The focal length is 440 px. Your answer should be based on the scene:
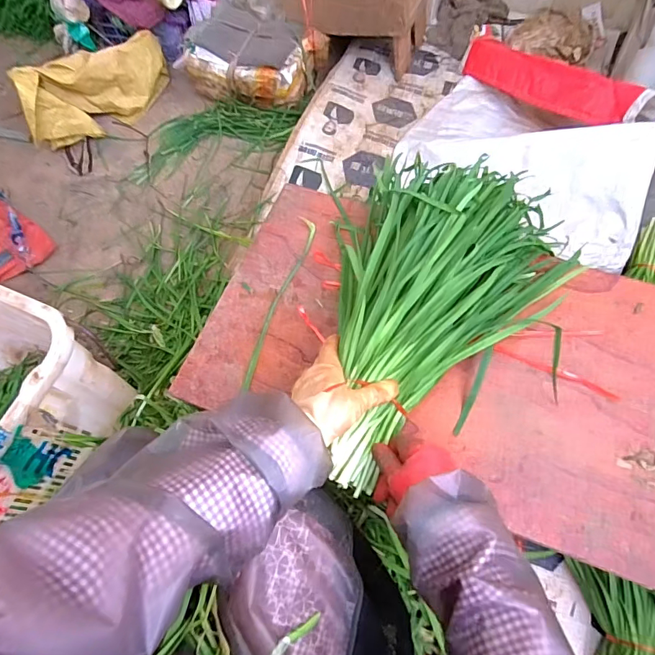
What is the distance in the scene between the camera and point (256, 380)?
0.57 metres

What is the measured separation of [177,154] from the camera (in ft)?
4.41

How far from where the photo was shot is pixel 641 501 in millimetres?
499

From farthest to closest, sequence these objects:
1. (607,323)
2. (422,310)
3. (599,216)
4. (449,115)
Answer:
1. (449,115)
2. (599,216)
3. (607,323)
4. (422,310)

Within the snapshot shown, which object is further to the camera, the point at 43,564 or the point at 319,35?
the point at 319,35

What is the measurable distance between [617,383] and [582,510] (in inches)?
6.64

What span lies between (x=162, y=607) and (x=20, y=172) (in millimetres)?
1465

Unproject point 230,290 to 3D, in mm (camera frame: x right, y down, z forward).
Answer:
(-140, -54, 629)

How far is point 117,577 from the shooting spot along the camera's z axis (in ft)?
0.86

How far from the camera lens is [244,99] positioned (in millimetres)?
1344

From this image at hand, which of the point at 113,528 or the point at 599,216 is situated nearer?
the point at 113,528

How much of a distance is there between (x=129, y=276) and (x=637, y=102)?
1.27m

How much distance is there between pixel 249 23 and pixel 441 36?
640mm

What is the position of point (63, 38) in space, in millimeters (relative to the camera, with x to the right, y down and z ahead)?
(-857, -937, 1406)

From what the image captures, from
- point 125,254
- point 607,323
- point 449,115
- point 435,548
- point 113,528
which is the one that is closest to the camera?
point 113,528

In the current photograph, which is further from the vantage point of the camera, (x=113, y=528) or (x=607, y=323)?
(x=607, y=323)

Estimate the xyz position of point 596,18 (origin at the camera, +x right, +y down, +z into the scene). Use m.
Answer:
(0.883, -1.013, 1.466)

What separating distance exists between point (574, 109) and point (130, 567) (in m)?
1.31

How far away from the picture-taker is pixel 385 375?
0.48m

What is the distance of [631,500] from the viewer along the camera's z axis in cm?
49.8

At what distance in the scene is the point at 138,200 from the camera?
4.137 feet

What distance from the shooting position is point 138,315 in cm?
106.2

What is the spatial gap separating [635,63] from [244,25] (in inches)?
41.25
